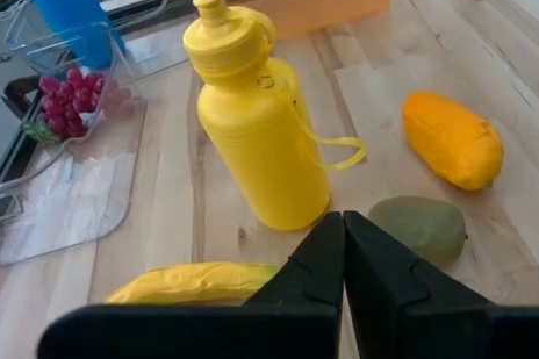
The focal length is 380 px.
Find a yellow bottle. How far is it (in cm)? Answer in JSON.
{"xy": [252, 110], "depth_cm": 23.0}
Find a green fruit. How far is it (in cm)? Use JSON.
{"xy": [423, 221], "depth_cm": 25.8}
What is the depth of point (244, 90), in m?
0.228
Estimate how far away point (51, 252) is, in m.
0.370
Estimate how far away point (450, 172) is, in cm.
30.2
